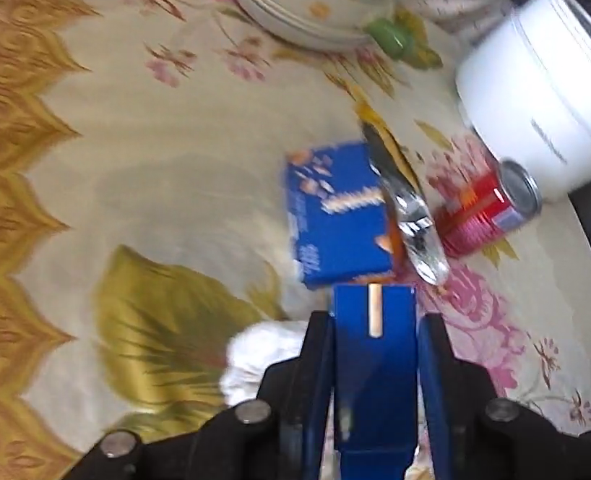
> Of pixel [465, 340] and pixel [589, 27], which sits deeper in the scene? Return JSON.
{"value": "pixel [589, 27]"}
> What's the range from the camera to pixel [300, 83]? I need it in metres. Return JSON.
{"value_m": 0.35}
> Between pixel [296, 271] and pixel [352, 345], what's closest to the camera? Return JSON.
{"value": "pixel [352, 345]"}
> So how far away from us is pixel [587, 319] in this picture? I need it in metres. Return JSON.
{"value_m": 0.42}
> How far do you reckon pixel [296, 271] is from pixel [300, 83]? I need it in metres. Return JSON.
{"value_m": 0.17}
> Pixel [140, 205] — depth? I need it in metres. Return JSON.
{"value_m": 0.25}
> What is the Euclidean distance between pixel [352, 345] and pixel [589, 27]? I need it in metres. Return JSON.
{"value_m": 0.50}
